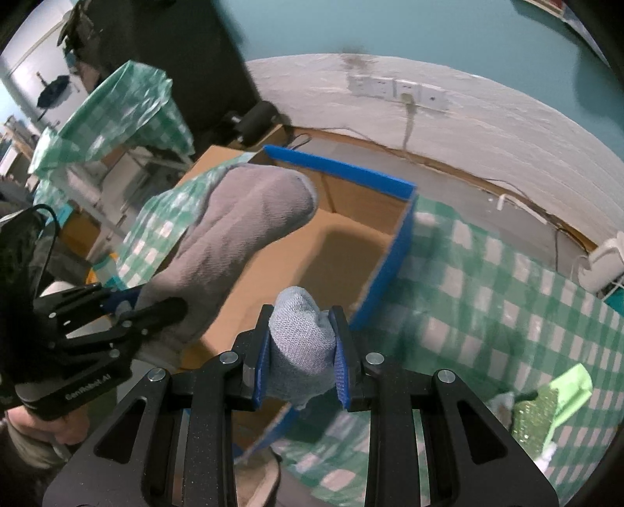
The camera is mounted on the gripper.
Now find how far the spot at <181, 190> is from the small pale blue-grey cloth located at <302, 343>. Report lengths in centimeters.
Straight line: 50.7 centimeters.
Which of the small pale blue-grey cloth located at <302, 343> or the box located at <351, 218> is the shorter distance from the camera?
I'd say the small pale blue-grey cloth.
Looking at this photo, what's the depth of the spot at <181, 190> (centimeters)?
Approximately 48.0 centimeters.
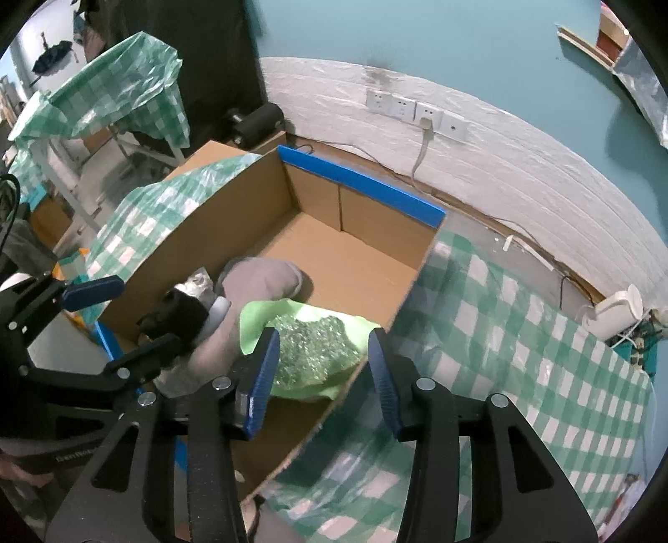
Now find how far the green cloth located at <313, 351> is from the spot at <117, 340>. Report lengths in centimeters.
Straight line: 21.2 centimeters.
Which of the spot at <369, 407> or the green cloth located at <313, 351> is the shorter distance from the camera?
I'd say the green cloth located at <313, 351>.
Looking at this photo, what's the depth of the spot at <482, 210> (centimeters)?
Approximately 76.2 centimeters.
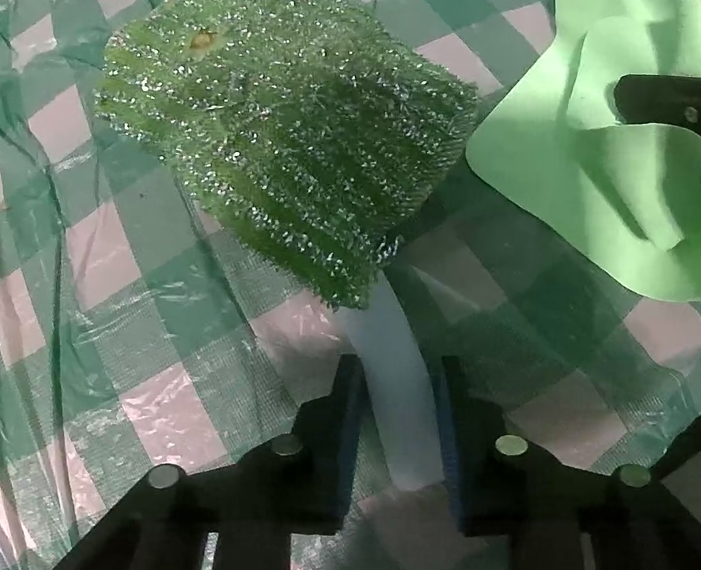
Now find how far the glittery green scrubber located at <283, 118> is from the white handle located at <398, 384>. Report lengths in centimeters.
Straight line: 7.9 centimeters.
Which of the spot at <645, 374> or the glittery green scrubber located at <283, 118> is the shorter distance from the camera?
I'd say the glittery green scrubber located at <283, 118>.
Looking at this photo, what's the depth of the spot at <682, 408> (centimeters)?
Approximately 10.8 centimeters.
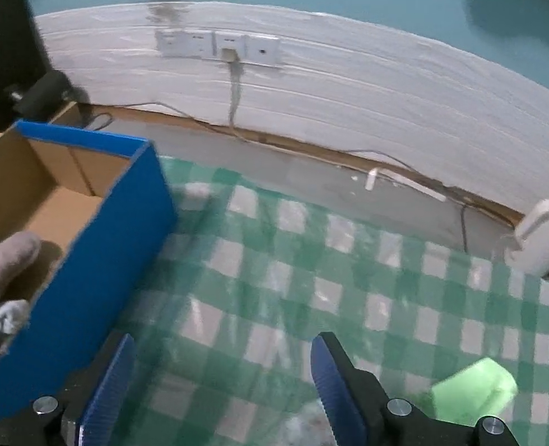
Now find how far the spot at <144, 194> is from the pale green block located at <474, 390>. Report lengths in centimeters.
Straight line: 36.8 centimeters.
Which of the spot at <231, 435> or the spot at <222, 40> is the shorter distance from the camera?
I'd say the spot at <231, 435>.
Looking at this photo, what's the depth of the pale green block located at <474, 390> (centimeters)?
Approximately 27.3 centimeters.
